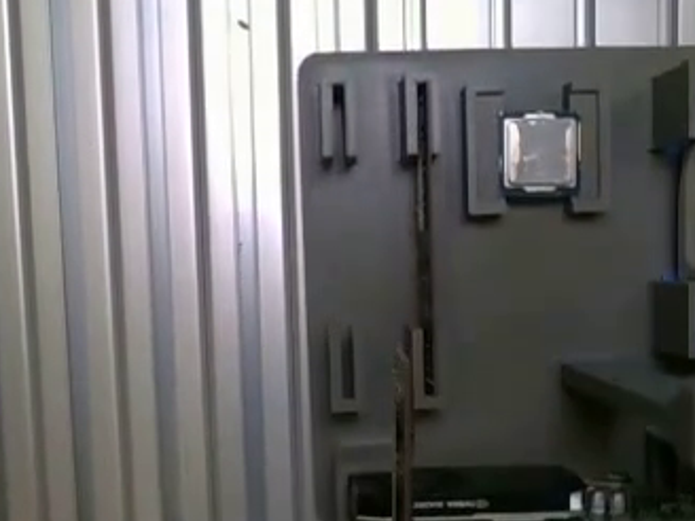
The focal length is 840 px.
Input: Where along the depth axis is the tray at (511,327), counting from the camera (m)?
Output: It's roughly 0.385 metres from the lens.
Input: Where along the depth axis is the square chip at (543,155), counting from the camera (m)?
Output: It's roughly 0.376 metres from the lens.
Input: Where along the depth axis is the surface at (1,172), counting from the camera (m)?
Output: It's roughly 0.382 metres from the lens.
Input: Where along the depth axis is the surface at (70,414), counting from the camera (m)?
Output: It's roughly 0.382 metres from the lens.
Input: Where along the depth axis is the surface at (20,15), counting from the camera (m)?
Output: It's roughly 0.383 metres from the lens.
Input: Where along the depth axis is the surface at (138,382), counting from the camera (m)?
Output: It's roughly 0.384 metres from the lens.
